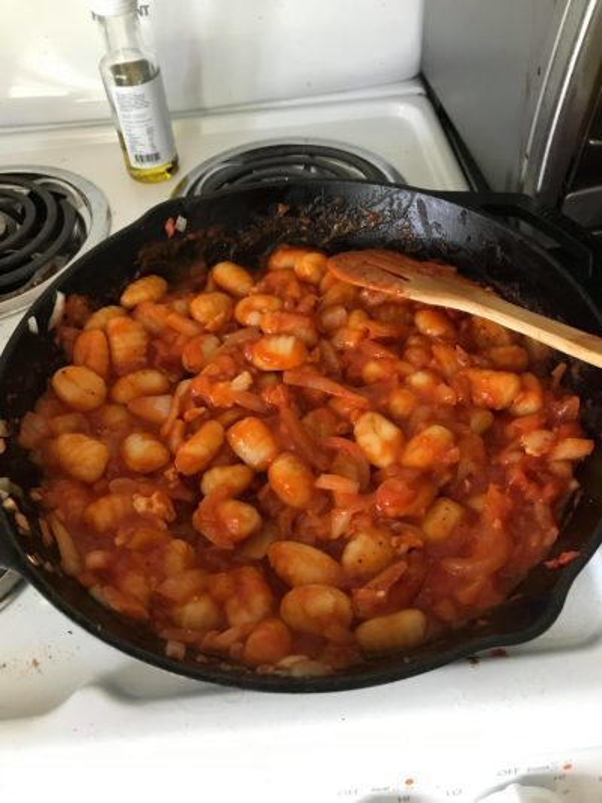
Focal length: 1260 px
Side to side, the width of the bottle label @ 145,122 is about 4cm.
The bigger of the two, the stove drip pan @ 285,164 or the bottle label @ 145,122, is the stove drip pan.
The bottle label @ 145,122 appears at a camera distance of 112cm.
